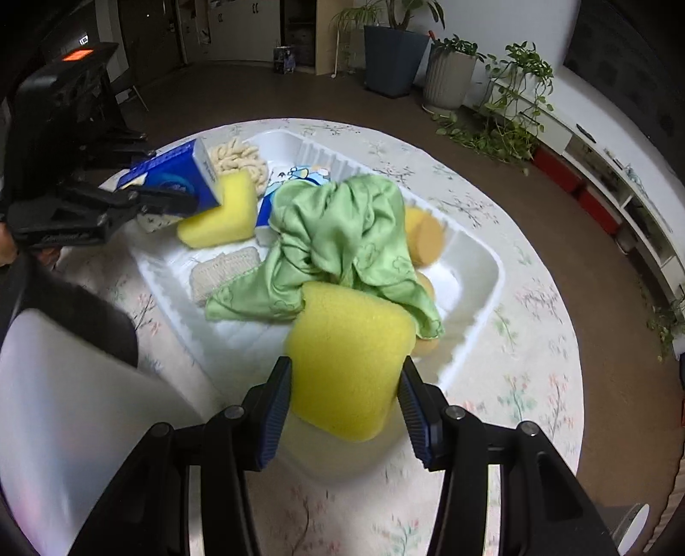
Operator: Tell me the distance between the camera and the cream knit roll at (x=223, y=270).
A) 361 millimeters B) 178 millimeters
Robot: B
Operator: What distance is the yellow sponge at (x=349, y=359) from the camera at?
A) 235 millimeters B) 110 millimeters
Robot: B
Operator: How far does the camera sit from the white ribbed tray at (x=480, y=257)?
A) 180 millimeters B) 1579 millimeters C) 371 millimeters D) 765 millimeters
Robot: A
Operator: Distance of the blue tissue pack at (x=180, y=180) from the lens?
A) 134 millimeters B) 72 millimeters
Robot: A
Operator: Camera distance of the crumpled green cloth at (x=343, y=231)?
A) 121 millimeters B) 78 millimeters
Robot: A
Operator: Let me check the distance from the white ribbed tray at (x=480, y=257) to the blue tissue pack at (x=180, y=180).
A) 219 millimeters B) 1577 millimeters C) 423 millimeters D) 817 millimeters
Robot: A
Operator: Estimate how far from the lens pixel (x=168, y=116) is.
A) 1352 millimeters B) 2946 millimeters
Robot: A
